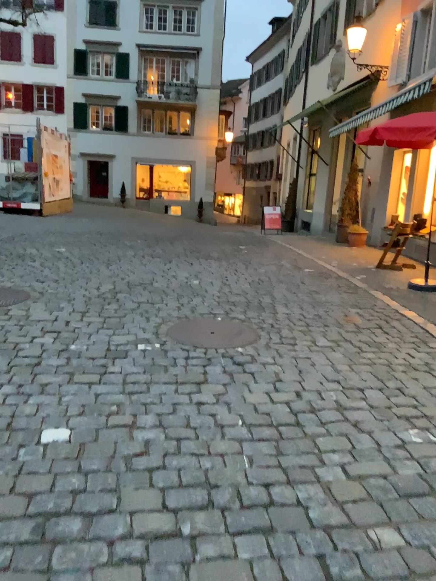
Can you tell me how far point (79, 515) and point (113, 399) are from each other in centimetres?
97

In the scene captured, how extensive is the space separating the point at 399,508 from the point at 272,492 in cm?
53

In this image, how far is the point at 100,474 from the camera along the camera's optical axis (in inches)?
83.6

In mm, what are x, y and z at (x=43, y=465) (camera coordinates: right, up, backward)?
(-776, -809, -2152)

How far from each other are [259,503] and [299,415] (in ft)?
2.74

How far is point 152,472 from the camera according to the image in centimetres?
217

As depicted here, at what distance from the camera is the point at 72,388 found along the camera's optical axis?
2908mm

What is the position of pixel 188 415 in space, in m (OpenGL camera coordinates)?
(-0.16, -0.74, -2.70)

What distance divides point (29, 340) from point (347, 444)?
2.36 meters

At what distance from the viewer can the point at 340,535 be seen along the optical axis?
1.85m

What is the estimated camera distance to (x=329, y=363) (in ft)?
11.7

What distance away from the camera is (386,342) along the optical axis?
162 inches

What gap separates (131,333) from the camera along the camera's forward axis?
12.8 feet

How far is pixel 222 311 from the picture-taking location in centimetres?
466

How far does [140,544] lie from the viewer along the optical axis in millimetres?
1744

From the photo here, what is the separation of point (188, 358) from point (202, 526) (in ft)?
5.53

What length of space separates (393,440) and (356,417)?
0.88 feet

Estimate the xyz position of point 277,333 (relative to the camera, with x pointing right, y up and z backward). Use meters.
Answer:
(0.51, -0.42, -4.14)
